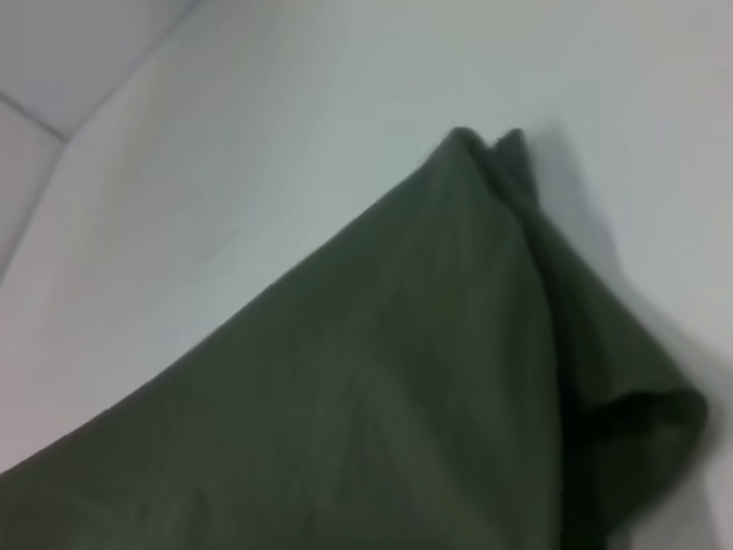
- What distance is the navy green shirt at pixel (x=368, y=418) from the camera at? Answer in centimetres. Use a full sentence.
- From the look of it, the navy green shirt at pixel (x=368, y=418) is 31.4 cm from the camera.
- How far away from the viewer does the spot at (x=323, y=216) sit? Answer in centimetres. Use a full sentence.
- The estimated depth of the spot at (x=323, y=216) from the camera is 46.2 cm.
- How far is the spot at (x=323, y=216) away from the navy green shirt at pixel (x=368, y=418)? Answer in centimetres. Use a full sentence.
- The distance from the spot at (x=323, y=216) to the navy green shirt at pixel (x=368, y=418) is 17.7 cm.
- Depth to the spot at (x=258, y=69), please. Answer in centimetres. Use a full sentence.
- The z-distance from the camera to the spot at (x=258, y=69) is 71.5 cm.
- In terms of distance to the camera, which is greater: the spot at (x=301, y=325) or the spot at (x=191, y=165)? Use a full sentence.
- Of the two, the spot at (x=301, y=325) and the spot at (x=191, y=165), the farther is the spot at (x=191, y=165).
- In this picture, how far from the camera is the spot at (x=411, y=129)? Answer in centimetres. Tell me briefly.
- The spot at (x=411, y=129) is at a depth of 44.0 cm.
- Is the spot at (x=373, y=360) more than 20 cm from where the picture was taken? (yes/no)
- yes
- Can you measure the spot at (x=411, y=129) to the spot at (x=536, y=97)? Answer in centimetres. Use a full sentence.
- The spot at (x=411, y=129) and the spot at (x=536, y=97) are 9.1 cm apart.
